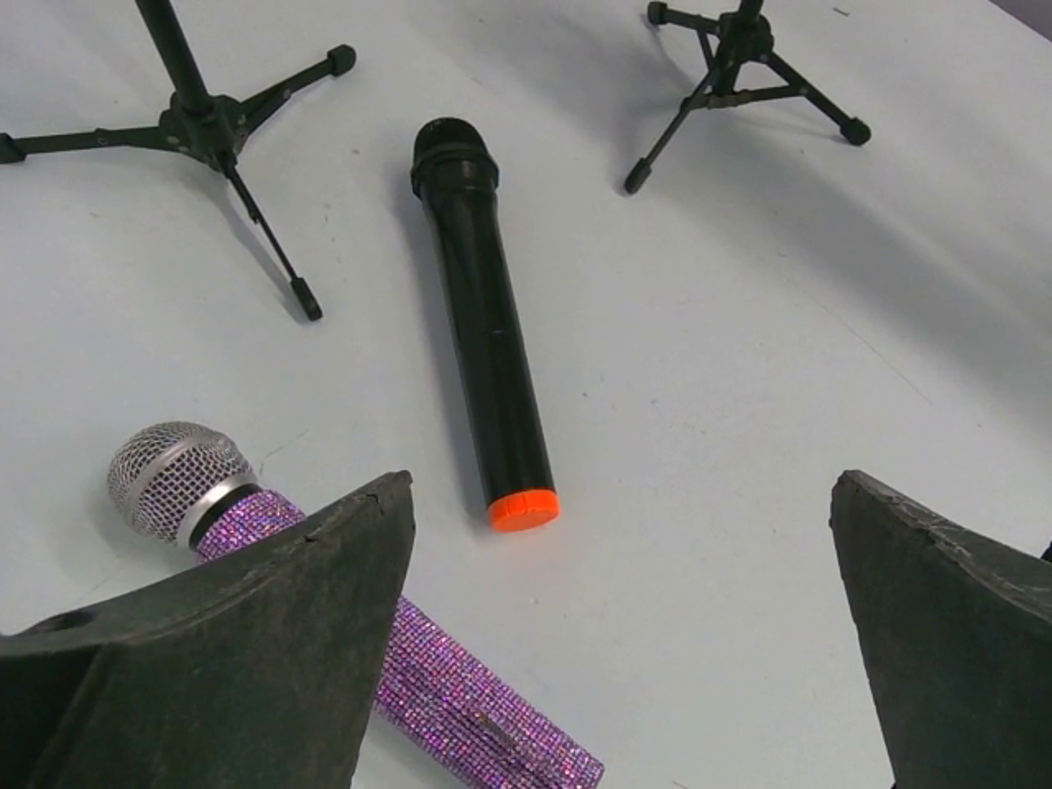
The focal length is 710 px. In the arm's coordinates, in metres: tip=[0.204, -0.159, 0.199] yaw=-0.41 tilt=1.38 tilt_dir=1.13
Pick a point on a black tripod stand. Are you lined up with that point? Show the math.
Black tripod stand: pixel (206, 127)
Going straight down, the gripper lands at: (557, 647)
Offset right in the image: about -0.204 m
Offset up in the image: about 0.255 m
Image right, in the arm's axes = (cos(yaw), sin(yaw)) = (cos(-0.41), sin(-0.41)) = (0.917, -0.399)
Image up, in the arm's axes = (-sin(yaw), cos(yaw)) = (0.399, 0.917)
Move = offset right * image right + offset up * image up = -0.204 * (0.917, -0.399) + 0.255 * (0.399, 0.917) = (-0.085, 0.315) m
New position = tip + move = (0.204, -0.159) + (-0.085, 0.315) = (0.119, 0.156) m
Length of the move = sqrt((-0.085)^2 + 0.315^2) = 0.326 m
Lined up (within 0.02 m)? 0.326 >= 0.02, so no
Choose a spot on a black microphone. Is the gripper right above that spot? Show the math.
Black microphone: pixel (452, 165)
Going straight down, the gripper lands at: (557, 647)
Offset right in the image: about -0.072 m
Offset up in the image: about 0.246 m
Image right, in the arm's axes = (cos(yaw), sin(yaw)) = (cos(-0.41), sin(-0.41)) = (0.917, -0.399)
Image up, in the arm's axes = (-sin(yaw), cos(yaw)) = (0.399, 0.917)
Move = offset right * image right + offset up * image up = -0.072 * (0.917, -0.399) + 0.246 * (0.399, 0.917) = (0.032, 0.254) m
New position = tip + move = (0.204, -0.159) + (0.032, 0.254) = (0.236, 0.095) m
Length of the move = sqrt(0.032^2 + 0.254^2) = 0.256 m
Lined up (within 0.02 m)? 0.256 >= 0.02, so no
